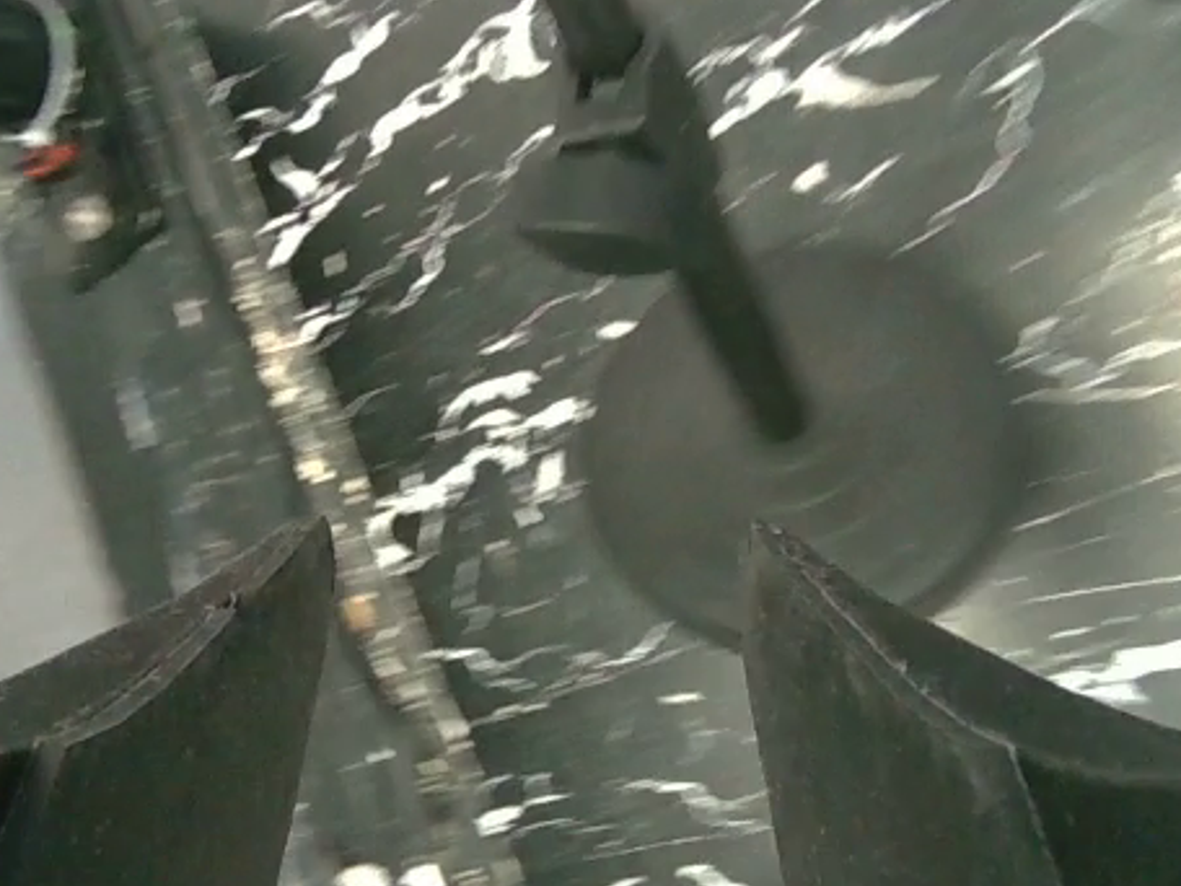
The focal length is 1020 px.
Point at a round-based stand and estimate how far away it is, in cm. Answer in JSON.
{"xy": [899, 477], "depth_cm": 25.9}
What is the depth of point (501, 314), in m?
0.35
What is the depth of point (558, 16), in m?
0.15
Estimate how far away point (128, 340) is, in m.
0.45
